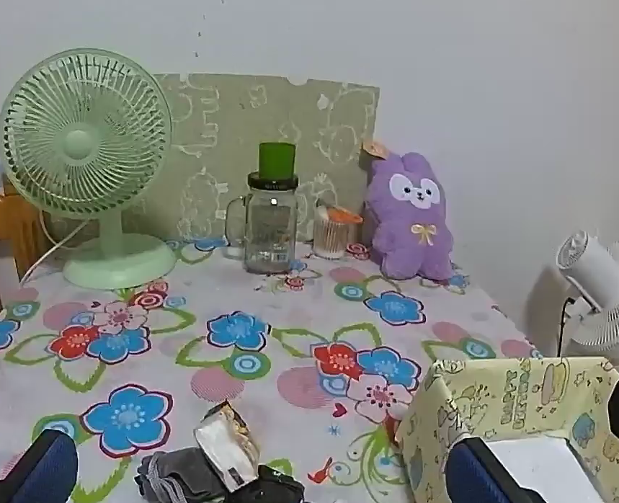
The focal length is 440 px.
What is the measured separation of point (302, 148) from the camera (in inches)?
28.94

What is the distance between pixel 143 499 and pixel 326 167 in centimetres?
60.1

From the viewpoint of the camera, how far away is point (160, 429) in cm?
34.5

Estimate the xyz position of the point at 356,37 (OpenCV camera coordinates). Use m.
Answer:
(0.084, -0.357, 0.676)

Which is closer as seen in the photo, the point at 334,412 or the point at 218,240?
the point at 334,412

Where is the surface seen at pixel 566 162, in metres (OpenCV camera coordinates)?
(0.553, -0.205, 0.829)

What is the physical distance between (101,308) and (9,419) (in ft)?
0.696

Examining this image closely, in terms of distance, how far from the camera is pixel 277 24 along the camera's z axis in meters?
0.647

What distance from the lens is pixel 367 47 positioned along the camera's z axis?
68.5 centimetres

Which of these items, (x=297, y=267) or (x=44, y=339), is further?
(x=297, y=267)

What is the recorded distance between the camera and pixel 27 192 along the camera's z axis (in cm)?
47.1

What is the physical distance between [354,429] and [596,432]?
9.09 inches

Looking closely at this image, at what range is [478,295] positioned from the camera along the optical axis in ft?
2.162

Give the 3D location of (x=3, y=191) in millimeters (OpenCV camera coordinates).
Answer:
(-521, -121, 633)

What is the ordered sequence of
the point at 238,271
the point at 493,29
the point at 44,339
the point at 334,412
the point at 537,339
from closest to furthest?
the point at 334,412
the point at 44,339
the point at 238,271
the point at 493,29
the point at 537,339

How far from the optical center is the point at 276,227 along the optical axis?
2.057 feet

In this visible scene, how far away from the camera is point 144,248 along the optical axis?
2.105 ft

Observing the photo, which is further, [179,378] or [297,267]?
[297,267]

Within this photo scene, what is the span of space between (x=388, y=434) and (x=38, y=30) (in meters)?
0.762

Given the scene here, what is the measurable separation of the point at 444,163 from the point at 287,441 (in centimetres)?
60.6

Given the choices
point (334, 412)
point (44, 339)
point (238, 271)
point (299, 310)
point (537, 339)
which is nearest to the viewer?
point (334, 412)

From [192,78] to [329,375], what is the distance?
1.646ft

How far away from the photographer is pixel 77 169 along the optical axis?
0.456m
